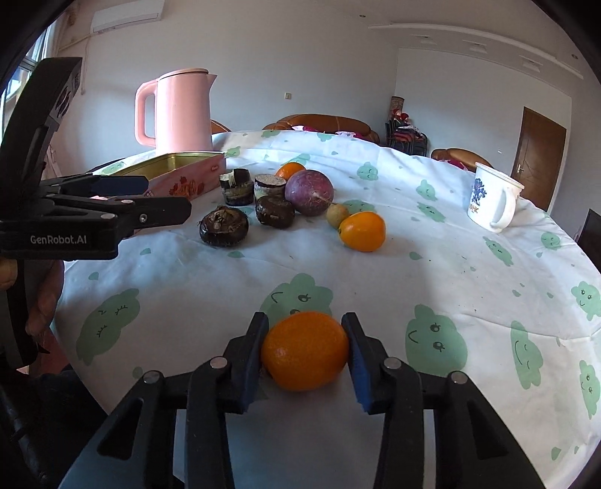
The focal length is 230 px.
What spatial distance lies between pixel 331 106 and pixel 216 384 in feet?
12.226

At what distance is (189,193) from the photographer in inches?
10.50

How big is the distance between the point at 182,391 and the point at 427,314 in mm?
150

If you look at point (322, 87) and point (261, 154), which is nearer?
point (261, 154)

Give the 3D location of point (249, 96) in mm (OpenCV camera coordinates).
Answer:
(-641, -1931, 2200)

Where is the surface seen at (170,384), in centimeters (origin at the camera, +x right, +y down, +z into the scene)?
(-4.8, 4.6, 6.4)

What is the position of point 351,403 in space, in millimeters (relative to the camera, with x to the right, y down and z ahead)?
(23, 68, 93)

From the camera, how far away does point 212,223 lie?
0.181m

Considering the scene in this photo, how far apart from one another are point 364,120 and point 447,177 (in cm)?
388.5

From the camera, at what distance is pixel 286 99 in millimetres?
2486

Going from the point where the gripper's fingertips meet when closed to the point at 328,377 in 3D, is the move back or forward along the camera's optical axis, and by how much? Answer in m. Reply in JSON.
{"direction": "back", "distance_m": 0.041}

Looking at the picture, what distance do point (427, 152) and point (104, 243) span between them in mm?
4614

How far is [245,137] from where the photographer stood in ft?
1.646

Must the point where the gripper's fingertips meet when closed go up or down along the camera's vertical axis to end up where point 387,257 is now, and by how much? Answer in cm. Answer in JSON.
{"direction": "up", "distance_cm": 3.8}

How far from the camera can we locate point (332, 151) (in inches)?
17.77

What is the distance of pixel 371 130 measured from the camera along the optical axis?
10.976 feet

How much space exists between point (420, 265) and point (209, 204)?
244 millimetres

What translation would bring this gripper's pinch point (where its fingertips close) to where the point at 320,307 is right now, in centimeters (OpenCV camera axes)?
(1.0, -0.6, 1.3)

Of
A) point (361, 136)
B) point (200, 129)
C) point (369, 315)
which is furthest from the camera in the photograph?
point (361, 136)

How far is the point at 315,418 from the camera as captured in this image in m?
0.085

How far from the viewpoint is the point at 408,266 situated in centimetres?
18.4

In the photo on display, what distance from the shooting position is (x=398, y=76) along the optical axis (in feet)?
10.613

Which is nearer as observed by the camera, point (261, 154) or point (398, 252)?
point (398, 252)

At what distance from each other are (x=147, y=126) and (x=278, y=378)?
261.8 centimetres

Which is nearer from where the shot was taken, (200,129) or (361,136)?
(200,129)

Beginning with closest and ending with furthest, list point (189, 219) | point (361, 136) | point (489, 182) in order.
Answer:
1. point (189, 219)
2. point (489, 182)
3. point (361, 136)

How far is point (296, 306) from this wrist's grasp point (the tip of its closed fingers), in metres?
0.016
